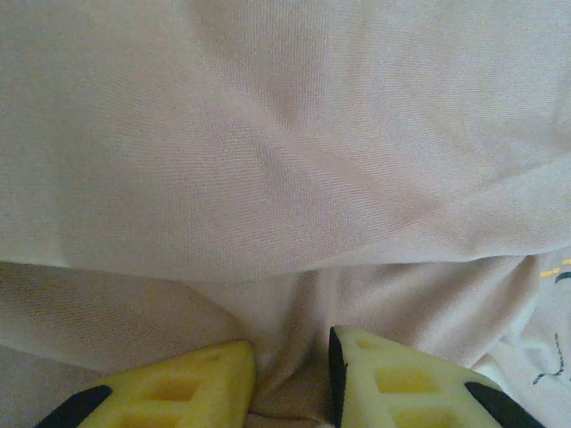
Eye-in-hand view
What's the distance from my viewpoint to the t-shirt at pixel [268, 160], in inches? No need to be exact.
3 in
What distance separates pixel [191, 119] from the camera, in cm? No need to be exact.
8 cm
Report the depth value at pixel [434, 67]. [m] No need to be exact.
0.10 m
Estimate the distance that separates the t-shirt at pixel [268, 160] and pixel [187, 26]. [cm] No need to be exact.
3 cm
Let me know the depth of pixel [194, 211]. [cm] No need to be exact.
8 cm
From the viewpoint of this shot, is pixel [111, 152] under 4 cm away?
No
